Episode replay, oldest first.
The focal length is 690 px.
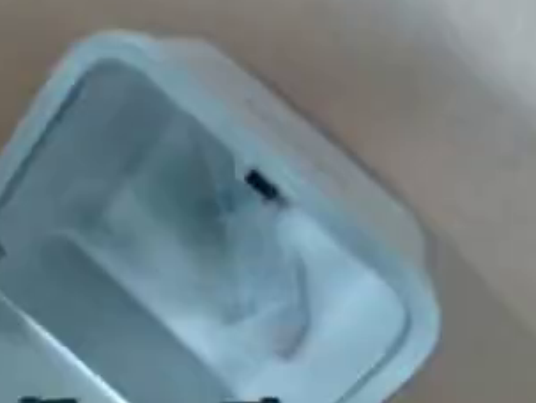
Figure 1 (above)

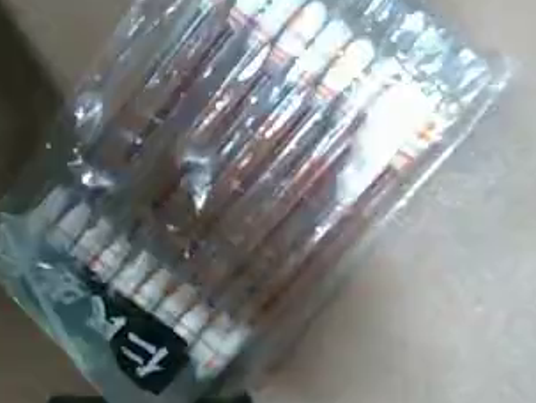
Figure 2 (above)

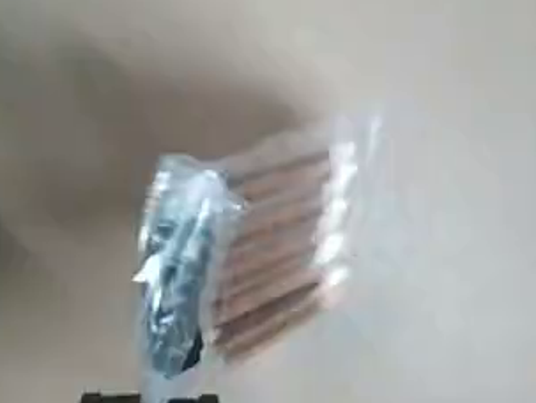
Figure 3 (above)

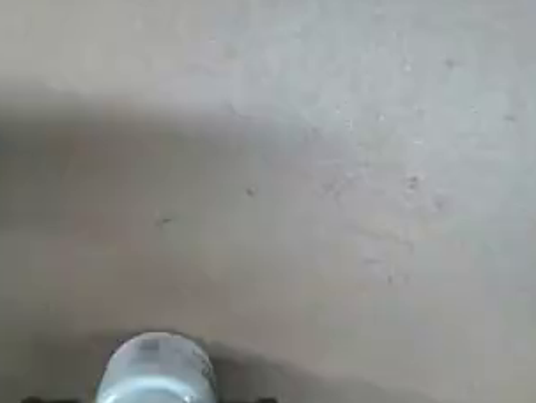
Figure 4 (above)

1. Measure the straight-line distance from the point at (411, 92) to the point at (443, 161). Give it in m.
0.021
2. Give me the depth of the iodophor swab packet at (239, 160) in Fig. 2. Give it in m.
0.154
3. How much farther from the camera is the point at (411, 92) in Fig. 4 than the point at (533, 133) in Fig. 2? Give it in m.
0.043
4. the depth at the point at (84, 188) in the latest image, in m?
0.191
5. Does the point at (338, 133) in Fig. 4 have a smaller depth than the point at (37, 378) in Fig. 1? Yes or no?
yes
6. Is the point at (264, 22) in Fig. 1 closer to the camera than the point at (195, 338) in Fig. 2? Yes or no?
no
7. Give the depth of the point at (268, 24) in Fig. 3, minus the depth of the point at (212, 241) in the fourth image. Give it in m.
0.066
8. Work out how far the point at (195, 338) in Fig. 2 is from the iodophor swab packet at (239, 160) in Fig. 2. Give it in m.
0.044
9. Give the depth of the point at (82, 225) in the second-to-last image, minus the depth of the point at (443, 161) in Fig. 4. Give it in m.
0.066
